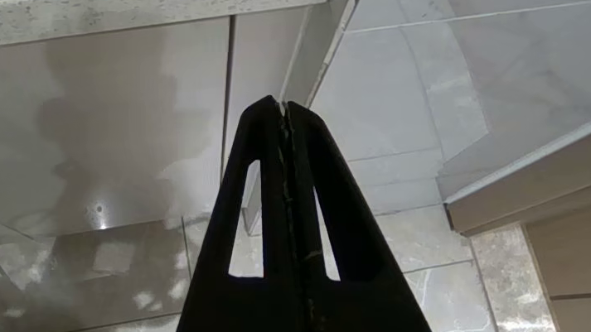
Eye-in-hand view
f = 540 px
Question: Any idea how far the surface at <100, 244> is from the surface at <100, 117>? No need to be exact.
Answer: 60 centimeters

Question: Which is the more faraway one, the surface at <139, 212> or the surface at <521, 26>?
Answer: The surface at <139, 212>

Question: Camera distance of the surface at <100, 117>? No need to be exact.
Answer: 47 centimeters

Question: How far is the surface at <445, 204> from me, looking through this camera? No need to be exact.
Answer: 115 centimeters

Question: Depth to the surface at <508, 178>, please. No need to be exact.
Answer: 95 centimeters

